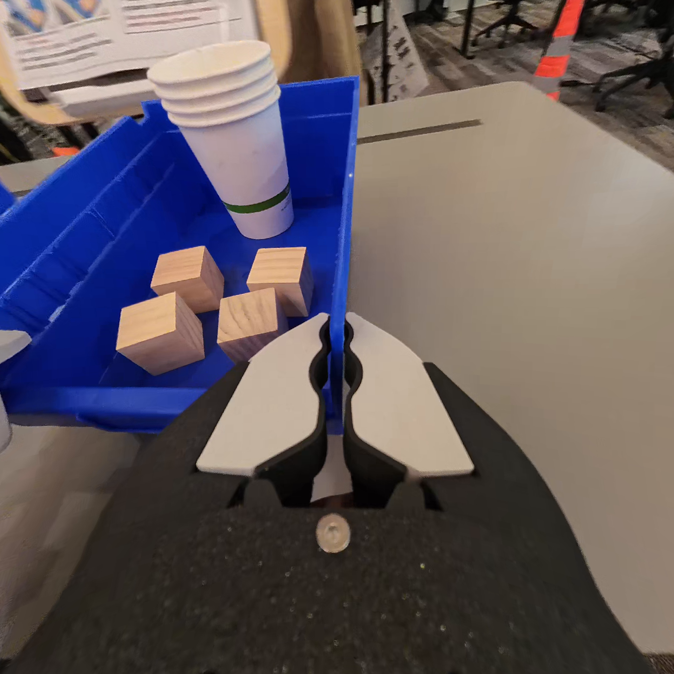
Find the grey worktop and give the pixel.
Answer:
(510, 255)

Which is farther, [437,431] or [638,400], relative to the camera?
[638,400]

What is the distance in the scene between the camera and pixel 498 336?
8.83 inches

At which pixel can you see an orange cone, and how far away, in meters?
(558, 47), 1.165 meters

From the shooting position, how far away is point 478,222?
0.310 m

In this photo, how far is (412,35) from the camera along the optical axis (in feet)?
13.424

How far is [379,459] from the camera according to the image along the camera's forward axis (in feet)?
0.217

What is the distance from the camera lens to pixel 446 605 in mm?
41

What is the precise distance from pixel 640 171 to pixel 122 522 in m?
0.529

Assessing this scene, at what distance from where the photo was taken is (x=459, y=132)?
44.9 centimetres

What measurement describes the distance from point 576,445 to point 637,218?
264mm

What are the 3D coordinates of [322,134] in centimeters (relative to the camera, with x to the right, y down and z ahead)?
(-1.4, -20.0, 27.9)

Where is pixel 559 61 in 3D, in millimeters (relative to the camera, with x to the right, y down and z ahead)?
(933, -1155, 1186)

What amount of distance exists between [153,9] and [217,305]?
0.333 metres

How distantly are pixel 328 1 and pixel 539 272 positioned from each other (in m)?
1.546

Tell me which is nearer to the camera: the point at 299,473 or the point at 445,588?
the point at 445,588

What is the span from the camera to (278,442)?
2.70 inches

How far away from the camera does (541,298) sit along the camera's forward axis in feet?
0.788

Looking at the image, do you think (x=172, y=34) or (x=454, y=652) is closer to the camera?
(x=454, y=652)
